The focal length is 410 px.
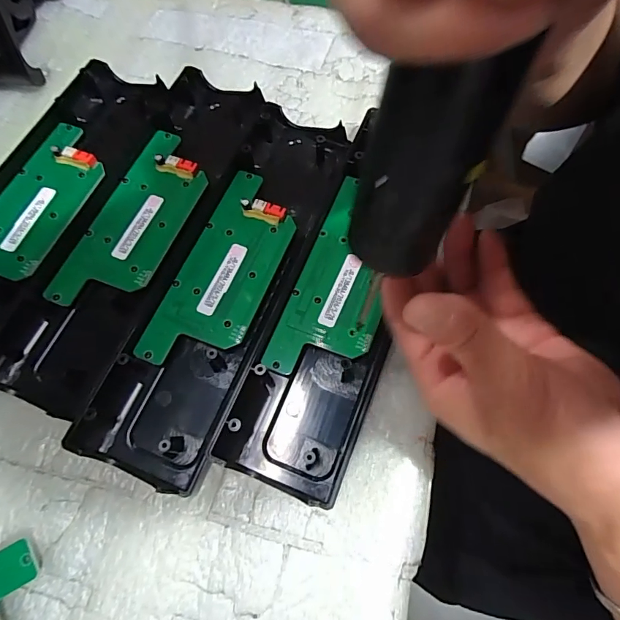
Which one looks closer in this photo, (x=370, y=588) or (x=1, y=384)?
(x=370, y=588)

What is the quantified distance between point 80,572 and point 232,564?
75mm

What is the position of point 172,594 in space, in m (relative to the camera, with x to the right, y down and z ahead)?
(-0.066, 0.137, 0.201)

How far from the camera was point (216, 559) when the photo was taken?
0.677 feet

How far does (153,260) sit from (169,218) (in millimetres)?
31

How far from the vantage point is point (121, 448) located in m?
0.22

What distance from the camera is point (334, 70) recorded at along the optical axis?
1.070 ft

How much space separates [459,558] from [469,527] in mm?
25

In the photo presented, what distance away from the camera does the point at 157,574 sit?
8.01 inches

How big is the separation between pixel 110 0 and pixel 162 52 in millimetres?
84

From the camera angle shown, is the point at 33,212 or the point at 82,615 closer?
the point at 82,615

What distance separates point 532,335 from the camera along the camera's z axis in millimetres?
185

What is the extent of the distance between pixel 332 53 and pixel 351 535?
34.7 cm

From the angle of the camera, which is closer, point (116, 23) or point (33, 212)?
point (33, 212)

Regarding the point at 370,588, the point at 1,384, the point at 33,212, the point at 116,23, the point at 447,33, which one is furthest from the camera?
the point at 116,23

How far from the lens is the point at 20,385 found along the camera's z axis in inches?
9.12

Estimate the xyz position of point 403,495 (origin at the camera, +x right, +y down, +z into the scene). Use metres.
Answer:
(0.049, 0.097, 0.213)

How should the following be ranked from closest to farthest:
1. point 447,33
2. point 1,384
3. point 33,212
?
1. point 447,33
2. point 1,384
3. point 33,212

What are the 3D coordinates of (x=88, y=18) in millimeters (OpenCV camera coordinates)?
(-187, -247, 352)

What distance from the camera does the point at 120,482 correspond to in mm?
221

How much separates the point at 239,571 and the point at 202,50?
366 mm

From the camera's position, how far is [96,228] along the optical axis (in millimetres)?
265

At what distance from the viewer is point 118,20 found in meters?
0.35
